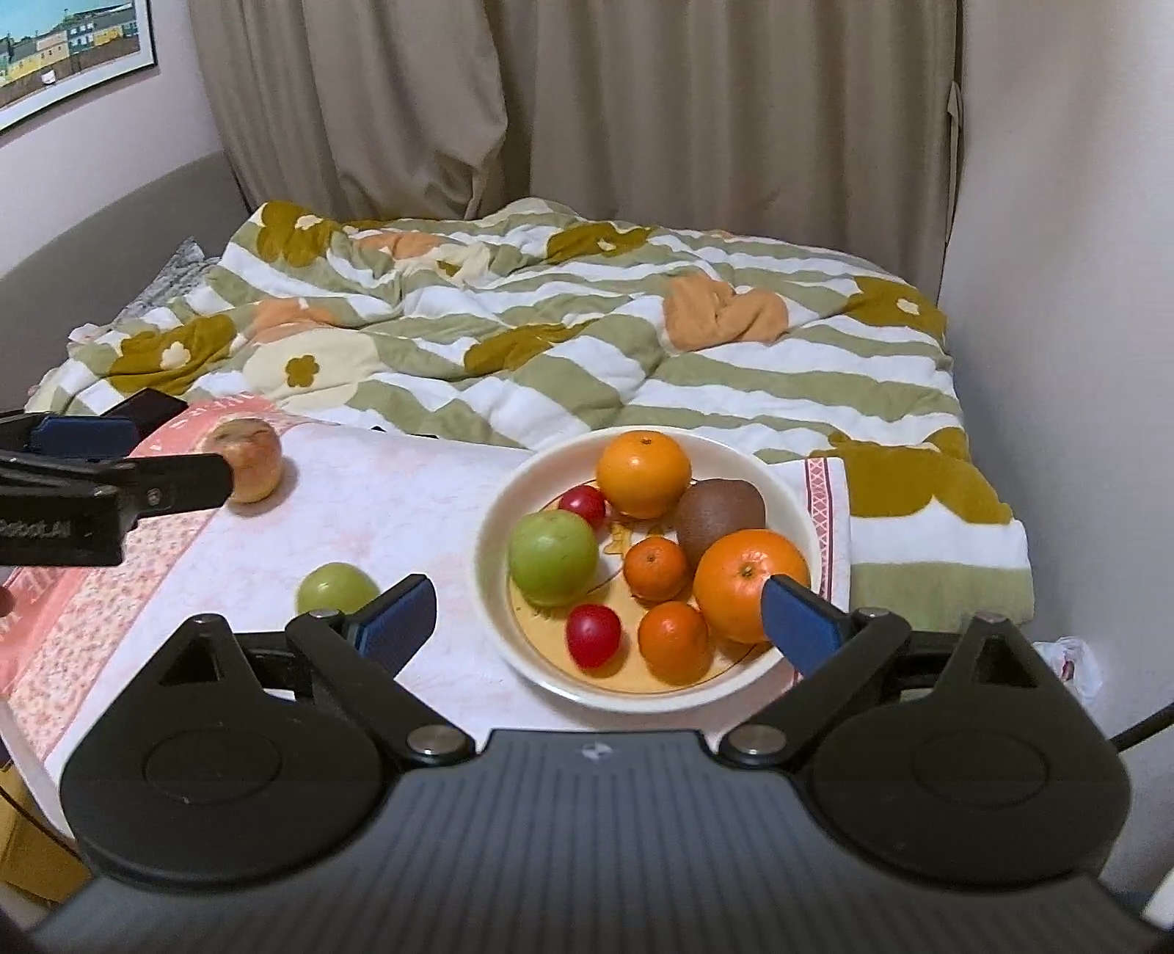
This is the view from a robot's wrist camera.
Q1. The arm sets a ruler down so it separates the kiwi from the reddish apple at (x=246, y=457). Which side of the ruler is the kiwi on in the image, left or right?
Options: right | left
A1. right

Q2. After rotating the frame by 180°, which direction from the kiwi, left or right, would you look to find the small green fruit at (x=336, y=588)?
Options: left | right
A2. right

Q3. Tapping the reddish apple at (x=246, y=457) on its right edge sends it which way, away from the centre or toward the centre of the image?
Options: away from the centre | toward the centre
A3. away from the centre

